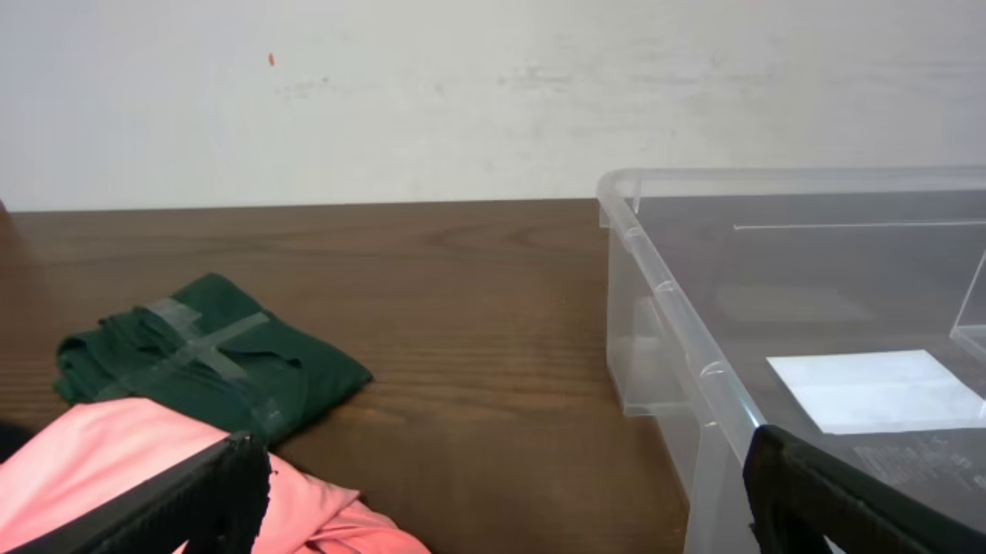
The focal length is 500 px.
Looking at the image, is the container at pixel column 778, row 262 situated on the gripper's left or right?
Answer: Right.
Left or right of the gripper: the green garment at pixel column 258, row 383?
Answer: Left.
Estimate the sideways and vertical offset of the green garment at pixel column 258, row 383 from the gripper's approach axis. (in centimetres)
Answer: Left 14.5 centimetres, down 11.9 centimetres.
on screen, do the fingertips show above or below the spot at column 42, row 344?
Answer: Below.
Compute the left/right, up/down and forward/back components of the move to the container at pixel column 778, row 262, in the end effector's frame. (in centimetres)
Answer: Right 19.9 centimetres, down 7.3 centimetres, forward 25.0 centimetres.
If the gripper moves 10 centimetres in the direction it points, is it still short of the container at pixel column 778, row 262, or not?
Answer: Yes.
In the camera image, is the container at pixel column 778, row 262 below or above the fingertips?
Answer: Above.
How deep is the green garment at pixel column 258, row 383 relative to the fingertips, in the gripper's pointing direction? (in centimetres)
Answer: About 17.2 centimetres.
